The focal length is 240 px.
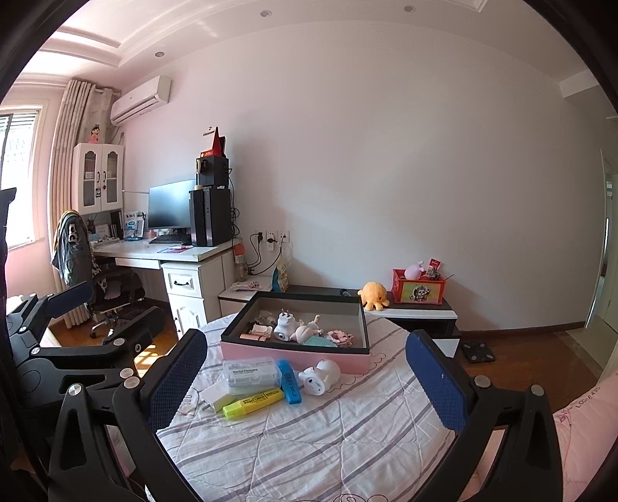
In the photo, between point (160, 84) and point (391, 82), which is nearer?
point (391, 82)

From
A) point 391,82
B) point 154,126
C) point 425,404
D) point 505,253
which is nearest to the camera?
point 425,404

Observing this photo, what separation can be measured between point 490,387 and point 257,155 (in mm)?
1755

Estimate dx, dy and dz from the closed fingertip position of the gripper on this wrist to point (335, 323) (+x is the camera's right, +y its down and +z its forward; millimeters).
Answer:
(76, 110, 451)

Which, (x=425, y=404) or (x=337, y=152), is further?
(x=337, y=152)

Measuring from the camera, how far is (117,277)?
1.41 metres

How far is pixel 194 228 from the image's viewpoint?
1.39 metres

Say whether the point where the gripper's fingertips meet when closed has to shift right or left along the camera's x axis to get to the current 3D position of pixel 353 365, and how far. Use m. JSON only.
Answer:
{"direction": "right", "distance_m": 0.086}

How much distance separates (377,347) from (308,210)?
124.2 cm

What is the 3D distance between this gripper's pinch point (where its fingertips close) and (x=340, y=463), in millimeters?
234

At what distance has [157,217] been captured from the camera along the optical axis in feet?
5.42

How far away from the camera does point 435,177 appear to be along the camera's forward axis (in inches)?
53.45

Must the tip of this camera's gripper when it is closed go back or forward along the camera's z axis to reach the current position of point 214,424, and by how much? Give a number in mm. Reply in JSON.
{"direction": "forward", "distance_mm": 142}

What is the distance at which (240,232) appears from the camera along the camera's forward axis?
1.71 meters

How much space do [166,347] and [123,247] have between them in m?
0.90

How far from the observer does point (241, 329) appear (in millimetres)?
506

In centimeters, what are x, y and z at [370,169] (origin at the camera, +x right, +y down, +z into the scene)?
(43.5, -62.4, 144.0)

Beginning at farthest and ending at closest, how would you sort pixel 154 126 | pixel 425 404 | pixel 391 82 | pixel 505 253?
pixel 154 126, pixel 505 253, pixel 391 82, pixel 425 404

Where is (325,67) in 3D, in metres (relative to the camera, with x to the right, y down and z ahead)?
(0.153, -1.444, 1.296)

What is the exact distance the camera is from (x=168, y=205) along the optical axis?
5.278 ft

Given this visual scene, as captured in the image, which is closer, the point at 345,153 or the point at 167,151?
the point at 345,153

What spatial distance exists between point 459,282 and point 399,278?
0.57 meters

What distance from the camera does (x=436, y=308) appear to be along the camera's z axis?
1.29 m

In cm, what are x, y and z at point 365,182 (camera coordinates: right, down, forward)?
(39.9, -53.7, 146.8)

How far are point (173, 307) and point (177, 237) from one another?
1.937 feet

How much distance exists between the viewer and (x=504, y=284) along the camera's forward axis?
139.8cm

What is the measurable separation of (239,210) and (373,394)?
1.58 m
